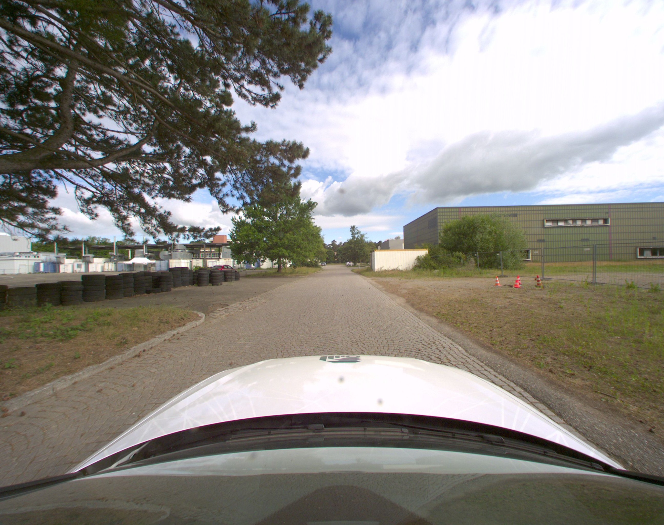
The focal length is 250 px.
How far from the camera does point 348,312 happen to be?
24.6 ft

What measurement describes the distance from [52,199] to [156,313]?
10084 millimetres

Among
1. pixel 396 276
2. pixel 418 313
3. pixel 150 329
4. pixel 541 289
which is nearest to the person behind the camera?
pixel 150 329

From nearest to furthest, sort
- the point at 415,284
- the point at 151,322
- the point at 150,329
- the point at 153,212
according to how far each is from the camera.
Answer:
the point at 150,329 < the point at 151,322 < the point at 153,212 < the point at 415,284

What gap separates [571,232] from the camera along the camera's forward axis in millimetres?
42136

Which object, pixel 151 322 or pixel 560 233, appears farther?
pixel 560 233

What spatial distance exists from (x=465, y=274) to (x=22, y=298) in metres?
24.3

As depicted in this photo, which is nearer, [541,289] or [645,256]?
[541,289]

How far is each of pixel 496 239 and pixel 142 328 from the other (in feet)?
100

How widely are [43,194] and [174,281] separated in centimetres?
753

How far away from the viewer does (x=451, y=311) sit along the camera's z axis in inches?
291

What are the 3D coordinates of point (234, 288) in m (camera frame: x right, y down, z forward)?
(-6.20, 1.66, 15.03)

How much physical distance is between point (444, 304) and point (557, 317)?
9.28 feet

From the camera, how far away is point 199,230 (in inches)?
451

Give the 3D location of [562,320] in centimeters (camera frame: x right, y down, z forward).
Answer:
(538, 139, 590)

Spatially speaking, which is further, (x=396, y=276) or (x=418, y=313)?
(x=396, y=276)

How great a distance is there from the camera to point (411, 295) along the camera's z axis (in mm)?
10785

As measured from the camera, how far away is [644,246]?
137ft

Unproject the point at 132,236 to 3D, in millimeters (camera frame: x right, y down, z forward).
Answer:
(-7025, -835, 8563)

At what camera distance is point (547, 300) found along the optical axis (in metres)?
8.39

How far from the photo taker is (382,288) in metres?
13.4

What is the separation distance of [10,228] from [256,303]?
6.73 m

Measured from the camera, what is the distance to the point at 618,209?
42.1 metres
